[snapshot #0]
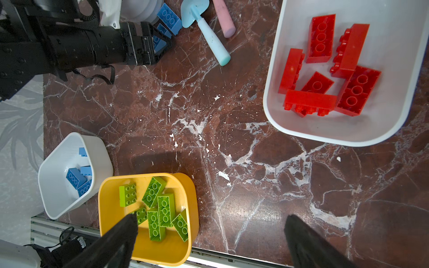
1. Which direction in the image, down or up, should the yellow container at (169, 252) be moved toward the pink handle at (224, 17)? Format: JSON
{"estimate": "up"}
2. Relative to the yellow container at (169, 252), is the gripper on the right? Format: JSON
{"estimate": true}
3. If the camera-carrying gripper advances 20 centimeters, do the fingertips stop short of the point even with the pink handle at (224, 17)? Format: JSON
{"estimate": true}
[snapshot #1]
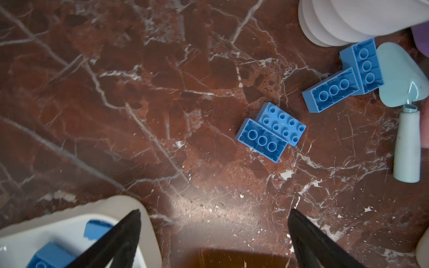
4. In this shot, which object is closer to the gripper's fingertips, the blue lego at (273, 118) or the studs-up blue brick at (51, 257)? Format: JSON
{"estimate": "blue lego"}
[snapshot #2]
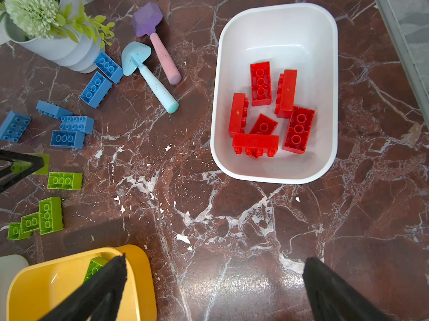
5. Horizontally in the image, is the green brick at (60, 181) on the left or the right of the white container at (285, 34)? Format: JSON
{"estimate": "left"}
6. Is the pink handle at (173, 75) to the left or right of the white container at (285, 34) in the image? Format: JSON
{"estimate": "left"}
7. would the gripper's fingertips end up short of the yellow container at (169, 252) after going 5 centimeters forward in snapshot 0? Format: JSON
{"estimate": true}
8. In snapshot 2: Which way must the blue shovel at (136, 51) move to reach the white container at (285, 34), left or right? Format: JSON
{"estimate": "right"}
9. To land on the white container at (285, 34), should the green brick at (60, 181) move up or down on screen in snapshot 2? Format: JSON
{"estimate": "up"}
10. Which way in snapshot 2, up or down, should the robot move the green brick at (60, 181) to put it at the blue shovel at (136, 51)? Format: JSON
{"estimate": "up"}
